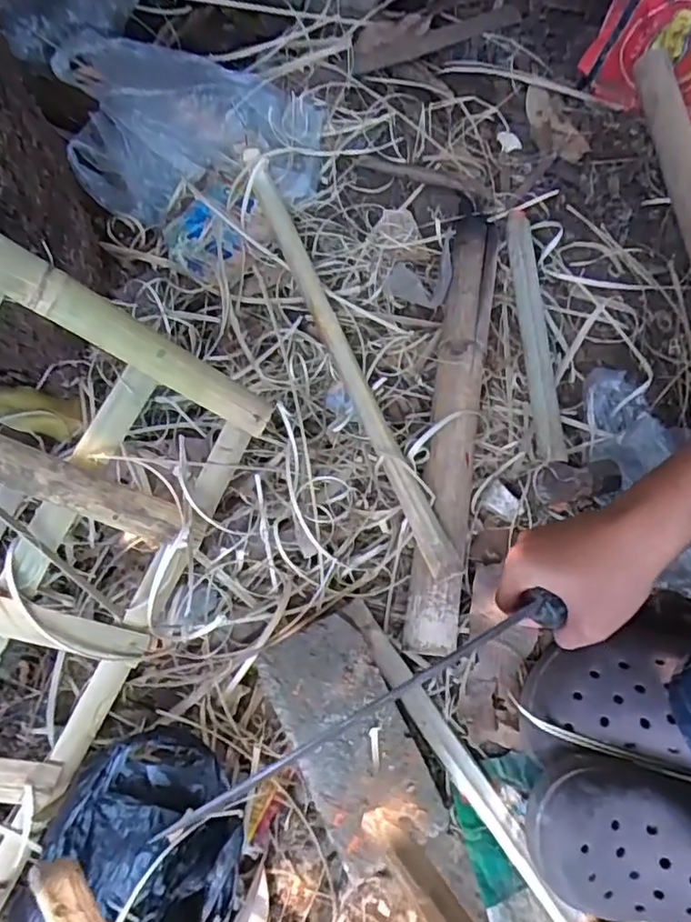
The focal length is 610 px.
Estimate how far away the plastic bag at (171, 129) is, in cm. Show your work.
Edge pixels: (52, 67), (321, 134)
Actual size ≈ 28.1 cm
Size in the image = √((321 − 52)² + (134 − 67)²) = 277 px
Depth = focal length × actual size / size in the image = 610 × 28.1 / 277 = 61.9 cm
